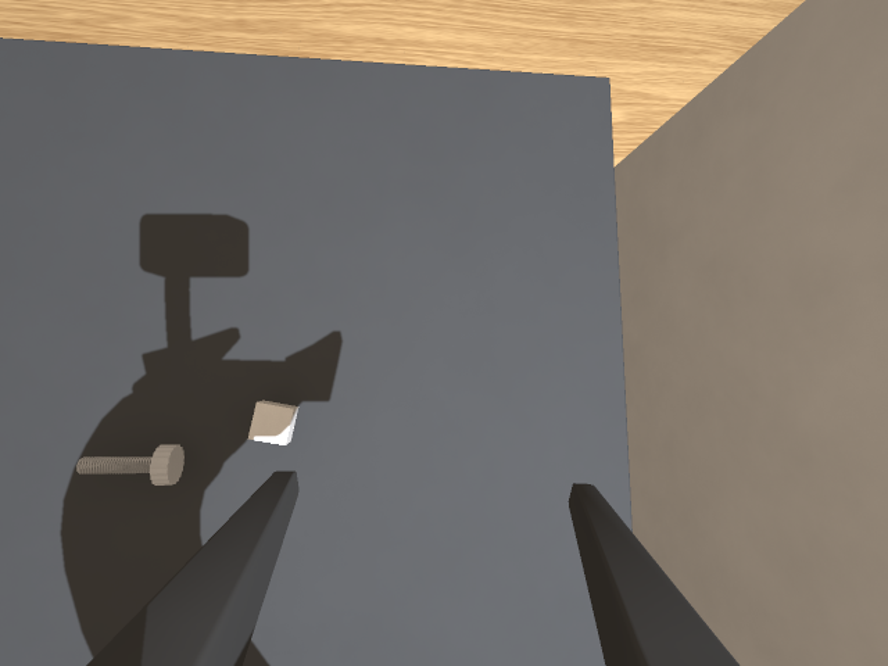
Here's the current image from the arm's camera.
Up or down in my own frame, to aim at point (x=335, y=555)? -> Down
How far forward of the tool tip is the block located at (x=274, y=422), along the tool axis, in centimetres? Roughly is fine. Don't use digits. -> Nineteen centimetres
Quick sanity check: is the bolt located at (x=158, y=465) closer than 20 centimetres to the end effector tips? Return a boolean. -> False
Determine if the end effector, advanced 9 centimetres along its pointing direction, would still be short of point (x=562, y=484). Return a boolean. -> True
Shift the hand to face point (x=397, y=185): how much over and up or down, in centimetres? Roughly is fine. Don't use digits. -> Left: four centimetres; up: one centimetre
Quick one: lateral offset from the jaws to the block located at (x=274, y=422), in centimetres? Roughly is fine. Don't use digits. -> Left: thirteen centimetres
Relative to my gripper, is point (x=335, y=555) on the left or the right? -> Left
